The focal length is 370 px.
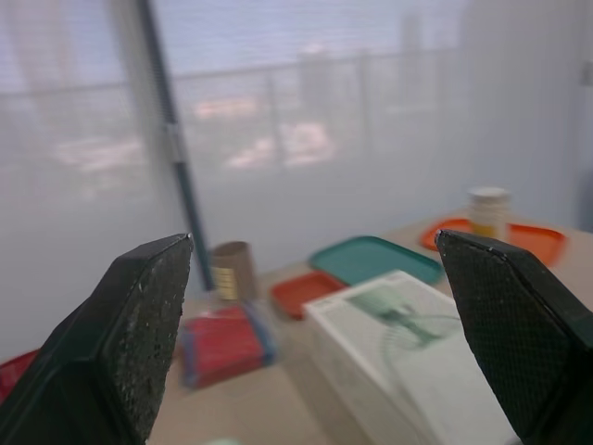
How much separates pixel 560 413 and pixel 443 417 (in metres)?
0.237

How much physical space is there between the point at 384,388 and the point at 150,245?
0.940ft

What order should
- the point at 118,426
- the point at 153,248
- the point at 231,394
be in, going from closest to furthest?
the point at 118,426, the point at 153,248, the point at 231,394

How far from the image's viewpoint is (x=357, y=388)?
364 mm

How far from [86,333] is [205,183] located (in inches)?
31.14

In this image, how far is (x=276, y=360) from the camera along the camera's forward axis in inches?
19.41

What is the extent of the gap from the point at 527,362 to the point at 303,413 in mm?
383

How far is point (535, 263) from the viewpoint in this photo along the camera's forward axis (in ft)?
0.239

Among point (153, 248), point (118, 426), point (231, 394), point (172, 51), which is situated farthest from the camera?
point (172, 51)

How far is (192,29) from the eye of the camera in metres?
0.743

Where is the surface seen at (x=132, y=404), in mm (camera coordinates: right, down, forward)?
(-29, 32, 64)

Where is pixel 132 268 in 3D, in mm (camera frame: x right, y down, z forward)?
(-32, 9, 72)

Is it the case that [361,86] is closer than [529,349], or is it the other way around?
[529,349]

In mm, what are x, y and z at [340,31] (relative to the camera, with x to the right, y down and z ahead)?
(105, -457, 871)

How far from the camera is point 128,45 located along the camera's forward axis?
0.708 meters

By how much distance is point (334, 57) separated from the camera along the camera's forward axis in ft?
2.889

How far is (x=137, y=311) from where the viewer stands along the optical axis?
0.067 m

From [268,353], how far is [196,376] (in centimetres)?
9.5

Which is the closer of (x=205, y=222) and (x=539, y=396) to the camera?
(x=539, y=396)

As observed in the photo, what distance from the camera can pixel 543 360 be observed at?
0.209ft

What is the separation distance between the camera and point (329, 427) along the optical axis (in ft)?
1.245

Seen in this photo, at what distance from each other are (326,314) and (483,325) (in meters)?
0.355

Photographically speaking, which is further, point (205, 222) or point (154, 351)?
point (205, 222)
